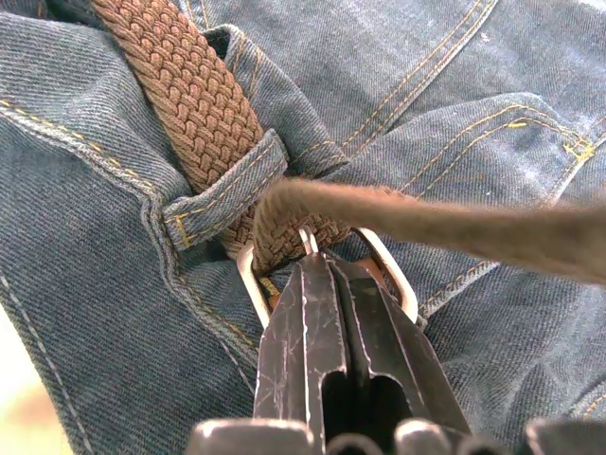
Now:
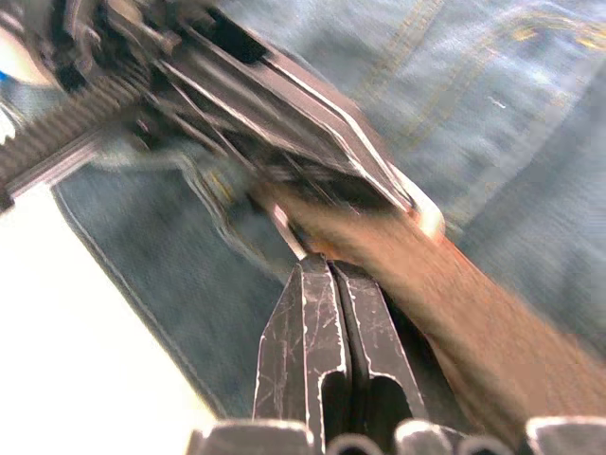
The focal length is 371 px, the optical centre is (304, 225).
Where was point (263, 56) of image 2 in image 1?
moved
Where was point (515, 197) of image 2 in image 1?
[486, 297]
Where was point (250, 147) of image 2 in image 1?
moved
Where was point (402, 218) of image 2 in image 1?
hidden
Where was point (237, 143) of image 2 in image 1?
moved
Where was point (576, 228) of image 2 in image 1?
[537, 341]
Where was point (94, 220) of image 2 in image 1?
[5, 221]
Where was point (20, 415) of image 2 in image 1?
out of view
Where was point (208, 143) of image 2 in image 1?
moved
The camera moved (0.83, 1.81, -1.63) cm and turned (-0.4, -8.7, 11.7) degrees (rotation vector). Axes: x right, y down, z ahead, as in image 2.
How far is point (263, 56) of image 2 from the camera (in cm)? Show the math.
Same point in image 1: it moved, so can't triangulate
Depth by eye ≈ 10.3 cm
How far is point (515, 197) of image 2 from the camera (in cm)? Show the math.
Same point in image 1: (486, 297)
Lens distortion: small
Without the rotation = (486, 297) rotated by (0.4, 8.7, -11.7) degrees = (574, 253)
Shift in x = 574 - 515 = 59 px
Pixels from centre = 574 - 304 = 270 px
Depth = (focal length * move right - pixels from centre * move ahead) / shift = (371 * 0.83 - 270 * (-1.63)) / 59 = (307.93 - (-440.1)) / 59 = 748.03 / 59 = 12.7 cm
